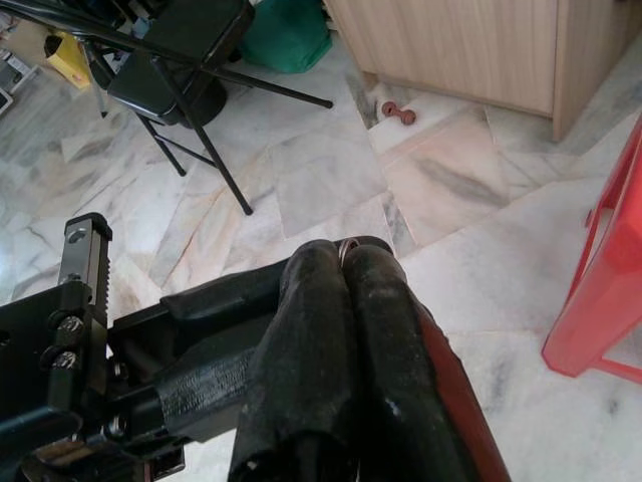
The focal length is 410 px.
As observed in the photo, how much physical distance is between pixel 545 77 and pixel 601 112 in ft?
0.766

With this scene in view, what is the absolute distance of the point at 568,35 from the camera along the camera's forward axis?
686 mm

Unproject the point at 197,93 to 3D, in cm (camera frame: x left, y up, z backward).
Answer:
(30.7, 35.6, -102.1)

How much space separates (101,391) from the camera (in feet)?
0.360

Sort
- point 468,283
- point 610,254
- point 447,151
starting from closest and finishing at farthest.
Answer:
point 610,254 → point 468,283 → point 447,151

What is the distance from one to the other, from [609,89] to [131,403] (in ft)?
3.751

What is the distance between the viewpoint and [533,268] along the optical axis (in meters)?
0.815

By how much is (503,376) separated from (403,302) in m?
0.797

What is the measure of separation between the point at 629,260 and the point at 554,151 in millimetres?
647

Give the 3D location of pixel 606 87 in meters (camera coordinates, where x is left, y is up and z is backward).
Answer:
(-0.659, 0.335, -0.921)

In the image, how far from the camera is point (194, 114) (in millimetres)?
1019

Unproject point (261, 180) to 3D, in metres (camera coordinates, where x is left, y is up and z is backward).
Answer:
(0.184, 0.174, -1.293)

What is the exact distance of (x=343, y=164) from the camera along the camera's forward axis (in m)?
1.163

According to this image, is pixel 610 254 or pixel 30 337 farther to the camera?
pixel 610 254

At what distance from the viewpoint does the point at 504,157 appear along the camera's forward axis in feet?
3.130

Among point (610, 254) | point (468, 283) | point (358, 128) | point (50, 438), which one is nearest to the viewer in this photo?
point (50, 438)

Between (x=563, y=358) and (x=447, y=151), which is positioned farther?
(x=447, y=151)

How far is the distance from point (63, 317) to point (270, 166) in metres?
1.213

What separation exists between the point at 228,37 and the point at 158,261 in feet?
2.450

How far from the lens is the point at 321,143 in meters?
1.244

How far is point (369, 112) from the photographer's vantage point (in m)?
1.208

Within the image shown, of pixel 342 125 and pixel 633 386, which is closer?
pixel 633 386

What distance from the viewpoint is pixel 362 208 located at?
1.063 metres
